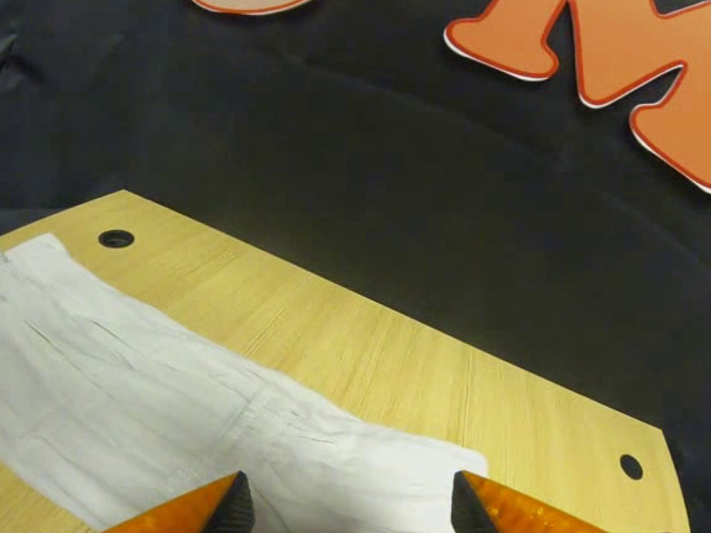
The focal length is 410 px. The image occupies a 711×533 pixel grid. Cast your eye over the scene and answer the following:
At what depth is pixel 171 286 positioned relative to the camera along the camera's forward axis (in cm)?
35.3

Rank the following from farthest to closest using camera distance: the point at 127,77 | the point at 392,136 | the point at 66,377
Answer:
1. the point at 127,77
2. the point at 392,136
3. the point at 66,377

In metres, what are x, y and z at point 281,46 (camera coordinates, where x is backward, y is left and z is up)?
(-0.309, 0.066, 0.233)

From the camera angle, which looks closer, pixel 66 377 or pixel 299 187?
pixel 66 377

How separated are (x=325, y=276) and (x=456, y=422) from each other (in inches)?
9.01

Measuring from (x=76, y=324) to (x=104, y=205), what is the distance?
29.6cm

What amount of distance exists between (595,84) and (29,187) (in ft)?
2.99

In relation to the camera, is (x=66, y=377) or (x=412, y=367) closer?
(x=66, y=377)

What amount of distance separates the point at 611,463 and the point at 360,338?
11.72 inches

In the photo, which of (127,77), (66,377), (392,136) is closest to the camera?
(66,377)

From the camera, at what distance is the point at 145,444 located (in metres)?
0.19

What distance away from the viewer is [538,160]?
0.28 metres

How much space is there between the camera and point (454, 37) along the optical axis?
24.4 cm

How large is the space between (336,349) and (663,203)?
313 millimetres

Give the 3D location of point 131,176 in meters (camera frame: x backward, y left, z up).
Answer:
(-0.510, 0.329, 0.162)

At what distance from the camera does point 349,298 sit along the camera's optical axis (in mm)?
420

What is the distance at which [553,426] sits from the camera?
1.050 feet

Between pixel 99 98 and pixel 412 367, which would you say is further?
pixel 99 98

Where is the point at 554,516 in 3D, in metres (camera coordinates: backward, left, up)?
(-0.090, -0.065, -0.087)

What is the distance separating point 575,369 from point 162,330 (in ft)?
1.32

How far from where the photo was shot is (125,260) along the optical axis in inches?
14.54

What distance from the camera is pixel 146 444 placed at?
0.19m

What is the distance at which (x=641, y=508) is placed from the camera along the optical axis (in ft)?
0.77
